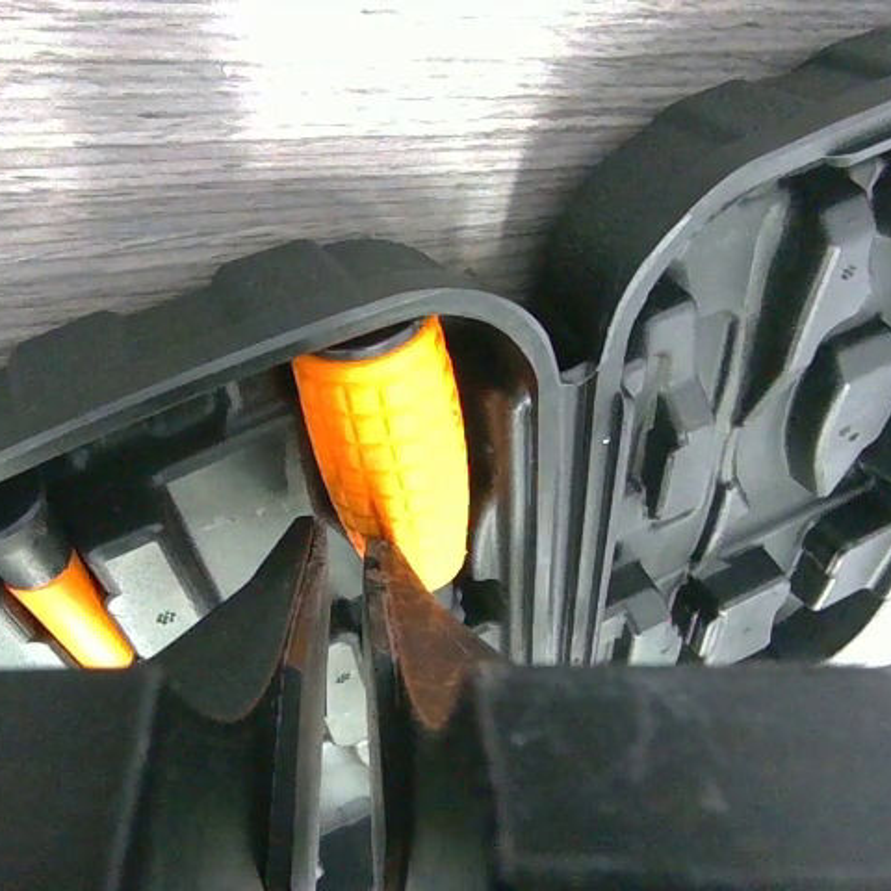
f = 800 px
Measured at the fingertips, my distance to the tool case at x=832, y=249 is 12 centimetres.
